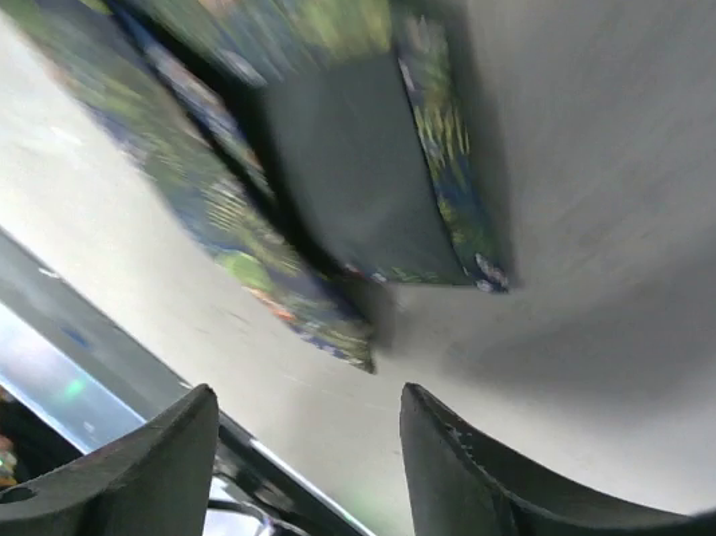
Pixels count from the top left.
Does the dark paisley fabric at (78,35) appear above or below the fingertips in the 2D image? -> above
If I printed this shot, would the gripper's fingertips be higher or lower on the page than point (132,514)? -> higher
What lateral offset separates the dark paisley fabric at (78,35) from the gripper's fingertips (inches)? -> 2.1 in left
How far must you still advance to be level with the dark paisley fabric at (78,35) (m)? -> 0.051 m
